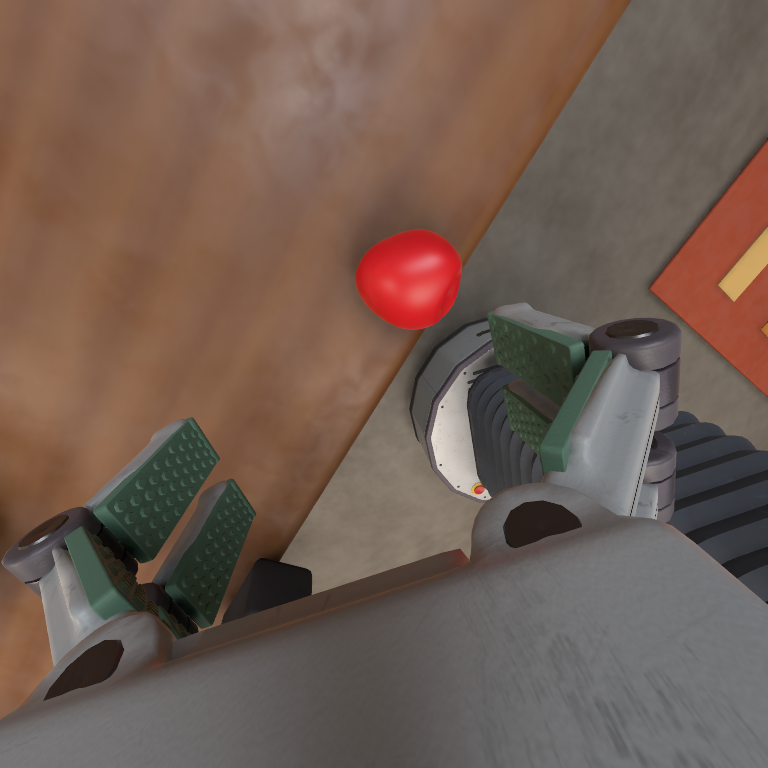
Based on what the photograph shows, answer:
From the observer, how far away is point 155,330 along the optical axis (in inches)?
8.83

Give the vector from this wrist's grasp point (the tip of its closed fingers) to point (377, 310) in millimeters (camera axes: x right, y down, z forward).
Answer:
(5, -62, 81)

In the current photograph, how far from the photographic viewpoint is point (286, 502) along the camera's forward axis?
0.980ft

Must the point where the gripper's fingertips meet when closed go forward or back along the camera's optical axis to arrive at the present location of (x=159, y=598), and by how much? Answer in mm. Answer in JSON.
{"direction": "back", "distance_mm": 40}

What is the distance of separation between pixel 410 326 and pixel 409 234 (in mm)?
54

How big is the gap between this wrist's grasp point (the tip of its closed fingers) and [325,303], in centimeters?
13.5

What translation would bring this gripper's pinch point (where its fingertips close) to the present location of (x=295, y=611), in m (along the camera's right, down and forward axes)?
(-0.002, 0.014, -0.087)

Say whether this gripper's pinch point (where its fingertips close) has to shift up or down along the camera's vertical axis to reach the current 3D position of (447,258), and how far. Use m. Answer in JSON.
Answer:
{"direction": "up", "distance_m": 0.085}

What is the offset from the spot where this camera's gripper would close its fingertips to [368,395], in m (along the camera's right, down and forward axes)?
(-0.004, -0.005, 0.144)

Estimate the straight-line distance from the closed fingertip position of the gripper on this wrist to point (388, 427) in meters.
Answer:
1.083

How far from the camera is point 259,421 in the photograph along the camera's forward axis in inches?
10.37

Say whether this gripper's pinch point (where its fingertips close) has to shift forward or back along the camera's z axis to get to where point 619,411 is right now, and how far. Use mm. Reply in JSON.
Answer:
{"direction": "back", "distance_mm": 72}

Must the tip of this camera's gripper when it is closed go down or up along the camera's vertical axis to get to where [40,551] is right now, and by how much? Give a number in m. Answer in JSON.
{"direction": "down", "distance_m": 0.021}

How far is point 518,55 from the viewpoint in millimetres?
200

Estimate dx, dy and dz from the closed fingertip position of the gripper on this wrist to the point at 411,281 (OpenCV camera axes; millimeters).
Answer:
(25, -73, 57)

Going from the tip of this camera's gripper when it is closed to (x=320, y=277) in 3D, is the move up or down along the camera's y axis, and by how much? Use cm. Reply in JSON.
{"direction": "up", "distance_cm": 9.0}

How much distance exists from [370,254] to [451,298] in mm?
62

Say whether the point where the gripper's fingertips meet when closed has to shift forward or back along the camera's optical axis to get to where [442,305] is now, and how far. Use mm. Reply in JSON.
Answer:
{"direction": "forward", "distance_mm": 88}

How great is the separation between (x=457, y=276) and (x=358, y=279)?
0.063m

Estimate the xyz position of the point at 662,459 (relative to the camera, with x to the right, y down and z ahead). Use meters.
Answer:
(0.064, 0.017, 0.075)
